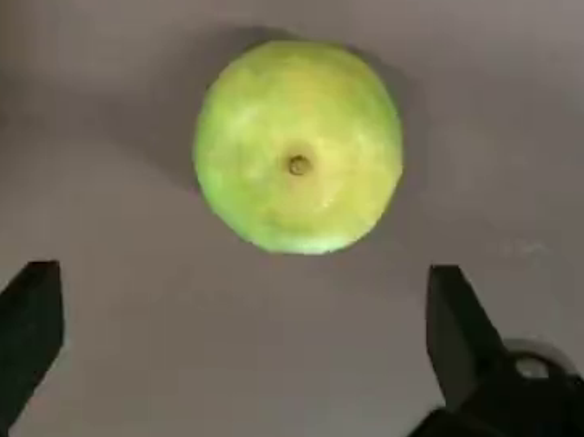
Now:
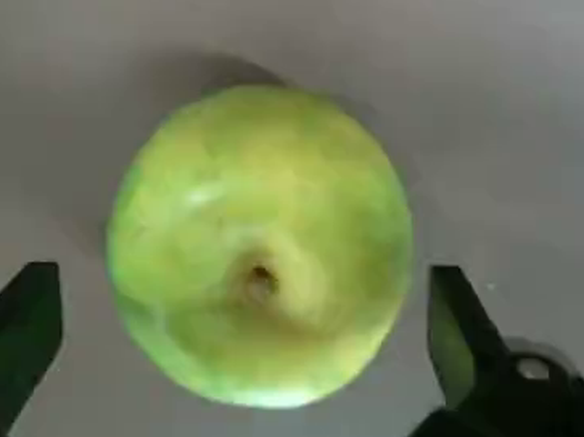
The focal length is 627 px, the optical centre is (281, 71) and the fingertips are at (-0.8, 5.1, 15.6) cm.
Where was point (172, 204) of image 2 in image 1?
[235, 116]
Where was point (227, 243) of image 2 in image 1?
[274, 139]
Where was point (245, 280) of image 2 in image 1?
[289, 163]
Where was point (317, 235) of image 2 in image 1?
[334, 130]
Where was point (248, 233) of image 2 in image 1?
[288, 133]
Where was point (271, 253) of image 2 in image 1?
[305, 145]
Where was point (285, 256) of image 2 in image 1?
[315, 146]
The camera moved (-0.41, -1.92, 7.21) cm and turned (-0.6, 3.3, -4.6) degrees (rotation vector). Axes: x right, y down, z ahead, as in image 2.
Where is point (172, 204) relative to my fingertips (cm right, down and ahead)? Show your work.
In image 1: (235, 116)
Lens distortion: small
Without the rotation = (235, 116) rotated by (0.6, -3.3, 4.6) degrees = (195, 104)
Disparity in y = 104 − 204 = -100 px
Pixels from centre = 104 − 71 = 33 px
Depth = (focal length × move down − pixels from centre × move ahead) / disparity = (627 × (-1.92) − 33 × 7.21) / (-100) = (-1203.84 − 237.93) / (-100) = -1441.77 / (-100) = 14.4 cm
Right of the camera = (x − centre x) × depth / focal length = (172 − 281) × 14.4 / 627 = -2.5 cm
Down from the camera = (y − centre y) × depth / focal length = (204 − 71) × 14.4 / 627 = 3.1 cm
Offset = (right, down, depth) − fingertips = (-2.5, 3.1, 14.4) − (-0.8, 5.1, 15.6) = (-1.7, -2.0, -1.2) cm
Would closing now pinch that exact spot? no
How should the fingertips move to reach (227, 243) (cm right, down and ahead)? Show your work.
In image 1: (274, 139)
Lens distortion: small
Without the rotation = (274, 139) rotated by (0.6, -3.3, 4.6) degrees = (233, 130)
Disparity in y = 130 − 243 = -113 px
Pixels from centre = 130 − 71 = 59 px
Depth = (focal length × move down − pixels from centre × move ahead) / disparity = (627 × (-1.92) − 59 × 7.21) / (-113) = (-1203.84 − 425.39) / (-113) = -1629.23 / (-113) = 14.4 cm
Right of the camera = (x − centre x) × depth / focal length = (227 − 281) × 14.4 / 627 = -1.2 cm
Down from the camera = (y − centre y) × depth / focal length = (243 − 71) × 14.4 / 627 = 4.0 cm
Offset = (right, down, depth) − fingertips = (-1.2, 4.0, 14.4) − (-0.8, 5.1, 15.6) = (-0.4, -1.1, -1.2) cm
Would closing now pinch that exact spot? maybe
